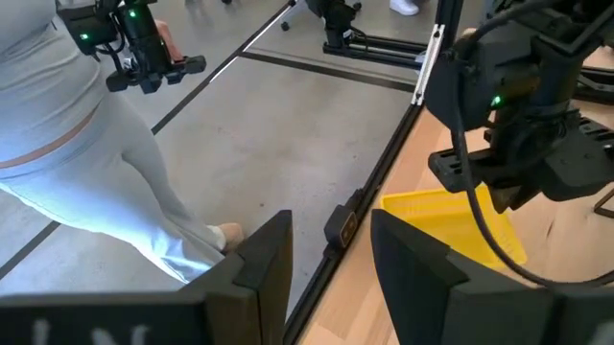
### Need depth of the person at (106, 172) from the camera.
The distance from the camera to the person at (106, 172) is 73.0 centimeters.

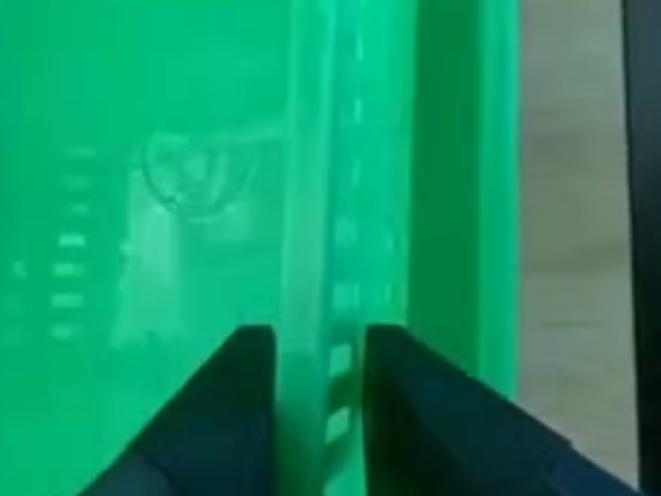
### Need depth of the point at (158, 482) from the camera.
The distance from the camera to the point at (158, 482) is 6.5 centimeters.

